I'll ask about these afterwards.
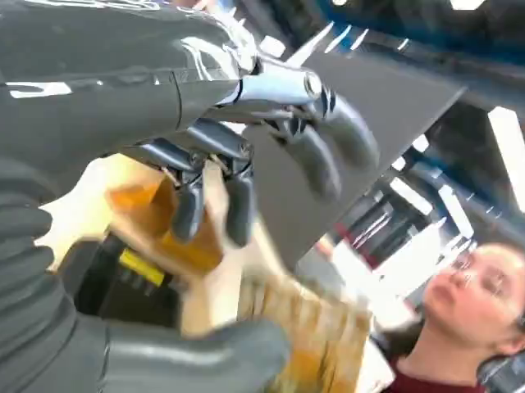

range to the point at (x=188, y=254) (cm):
82
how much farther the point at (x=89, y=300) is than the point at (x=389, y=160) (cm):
8
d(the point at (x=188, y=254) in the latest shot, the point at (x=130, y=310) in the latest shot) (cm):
34
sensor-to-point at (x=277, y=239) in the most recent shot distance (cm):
43
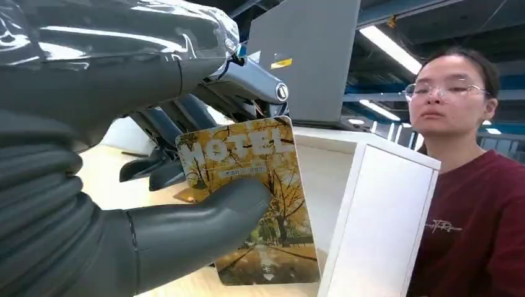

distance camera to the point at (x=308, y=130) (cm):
48
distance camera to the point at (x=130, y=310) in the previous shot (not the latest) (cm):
48
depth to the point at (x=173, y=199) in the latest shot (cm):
77
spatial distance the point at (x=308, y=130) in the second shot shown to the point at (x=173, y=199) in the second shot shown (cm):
49
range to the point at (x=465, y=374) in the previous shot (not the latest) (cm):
54
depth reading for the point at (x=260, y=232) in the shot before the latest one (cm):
45
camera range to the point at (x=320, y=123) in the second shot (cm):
45
